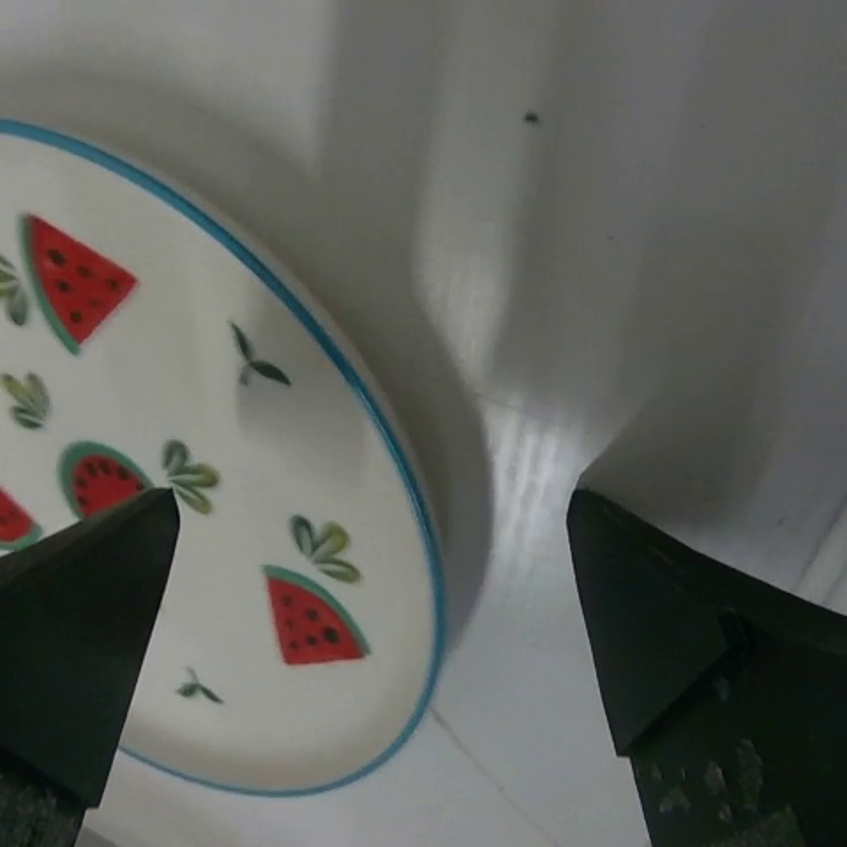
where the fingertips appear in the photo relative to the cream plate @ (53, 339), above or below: below
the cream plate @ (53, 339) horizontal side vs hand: left
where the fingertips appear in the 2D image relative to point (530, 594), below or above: above
